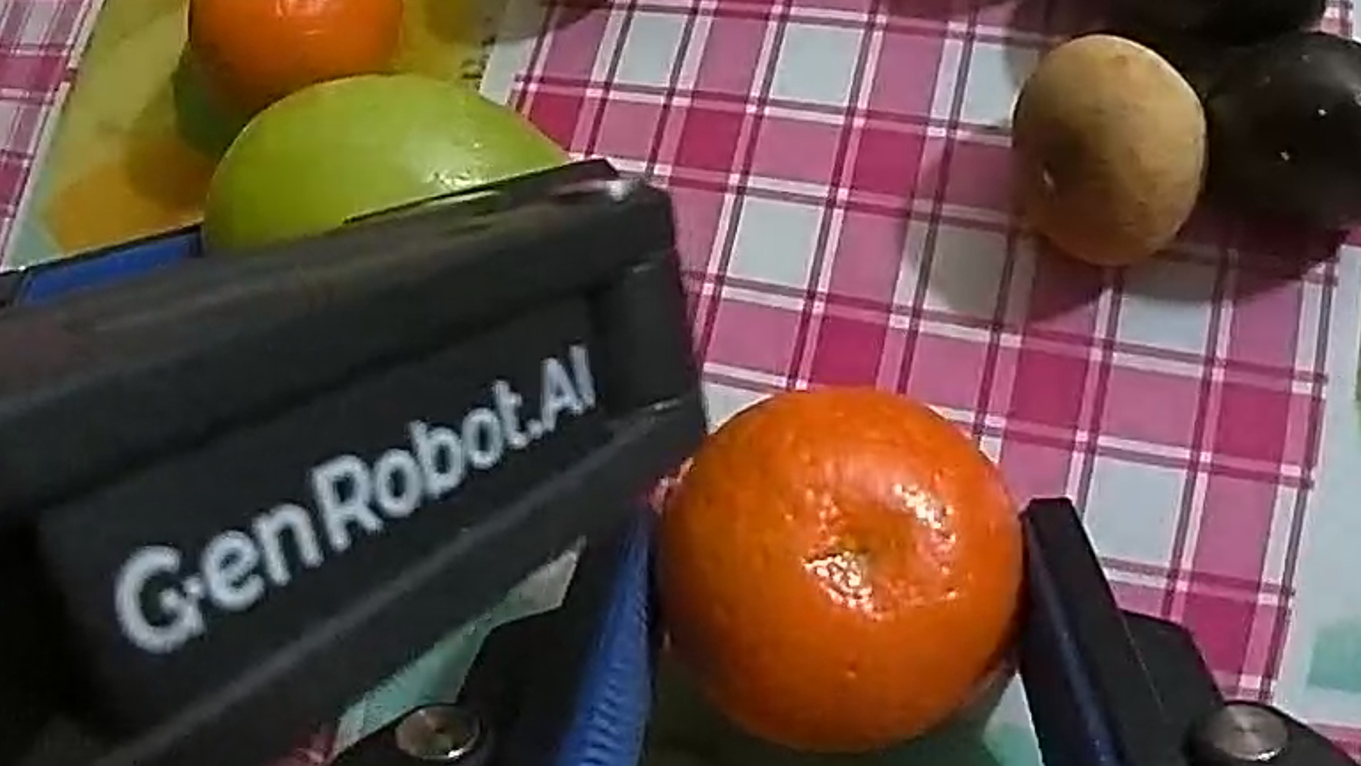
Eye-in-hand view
The tangerine: how wide?
a. 53 millimeters
b. 37 millimeters
c. 111 millimeters
d. 77 millimeters
b. 37 millimeters

